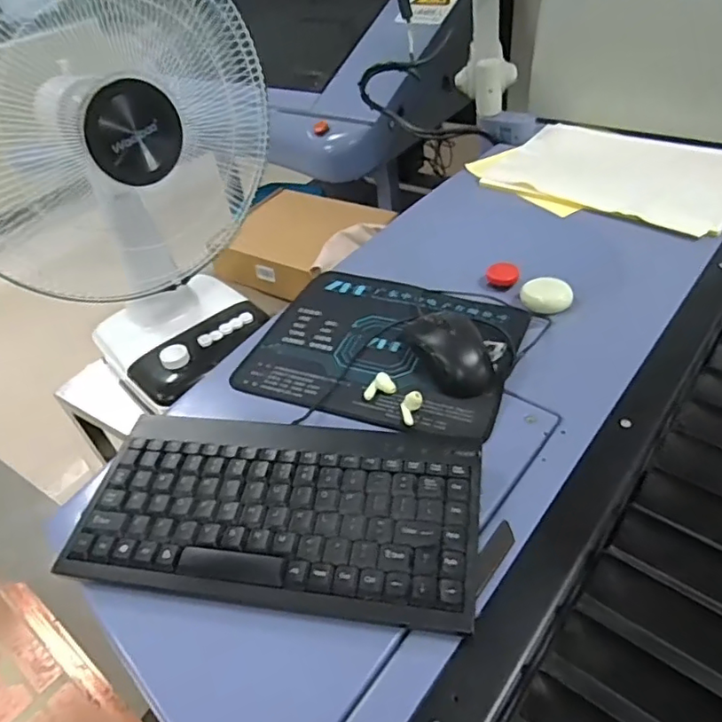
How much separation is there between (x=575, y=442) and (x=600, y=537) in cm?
8.2

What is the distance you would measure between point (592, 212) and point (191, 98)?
0.585m

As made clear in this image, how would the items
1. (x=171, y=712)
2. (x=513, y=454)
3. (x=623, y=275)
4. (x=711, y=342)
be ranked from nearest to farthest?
(x=171, y=712), (x=513, y=454), (x=711, y=342), (x=623, y=275)

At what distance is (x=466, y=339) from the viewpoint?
0.519m

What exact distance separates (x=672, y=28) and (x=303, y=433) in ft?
2.903

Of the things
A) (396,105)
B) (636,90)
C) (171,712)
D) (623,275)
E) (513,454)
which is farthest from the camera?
(396,105)

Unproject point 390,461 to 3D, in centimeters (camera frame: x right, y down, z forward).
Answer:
(2.3, 7.7, 43.3)

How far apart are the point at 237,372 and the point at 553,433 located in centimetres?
30.4

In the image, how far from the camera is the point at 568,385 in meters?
0.510

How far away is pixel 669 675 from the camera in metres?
0.335

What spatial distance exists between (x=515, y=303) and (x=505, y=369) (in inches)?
6.22

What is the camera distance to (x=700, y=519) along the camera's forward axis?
41.5 cm

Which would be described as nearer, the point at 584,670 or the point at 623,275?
the point at 584,670

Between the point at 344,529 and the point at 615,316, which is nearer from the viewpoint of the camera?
the point at 344,529

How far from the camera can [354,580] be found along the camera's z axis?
372mm

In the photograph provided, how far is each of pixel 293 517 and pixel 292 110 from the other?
1377mm

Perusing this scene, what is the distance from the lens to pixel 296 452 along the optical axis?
0.449 metres

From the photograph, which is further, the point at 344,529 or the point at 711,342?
the point at 711,342

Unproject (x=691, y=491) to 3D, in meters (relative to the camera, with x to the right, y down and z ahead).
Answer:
(0.246, 0.097, 0.423)

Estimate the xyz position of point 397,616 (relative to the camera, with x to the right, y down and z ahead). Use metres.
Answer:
(0.024, 0.163, 0.363)

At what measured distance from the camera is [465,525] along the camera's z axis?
391 millimetres

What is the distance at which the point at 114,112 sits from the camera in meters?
0.712

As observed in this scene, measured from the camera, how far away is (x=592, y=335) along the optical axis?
0.565 meters
